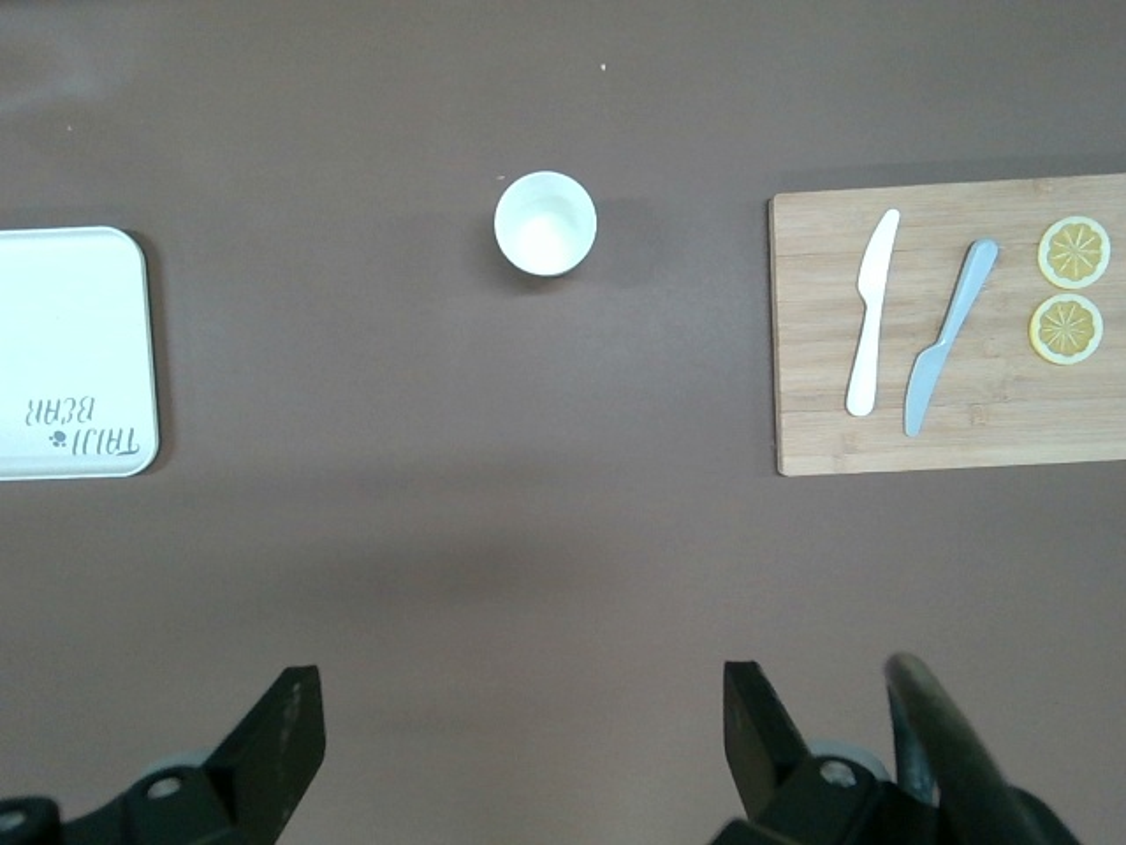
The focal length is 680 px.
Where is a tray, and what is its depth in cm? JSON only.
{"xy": [71, 352], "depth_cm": 60.4}
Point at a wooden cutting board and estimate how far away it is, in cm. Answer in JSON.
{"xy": [986, 388], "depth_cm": 57.3}
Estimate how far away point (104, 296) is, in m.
0.599
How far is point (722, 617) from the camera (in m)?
0.606
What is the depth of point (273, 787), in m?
0.123
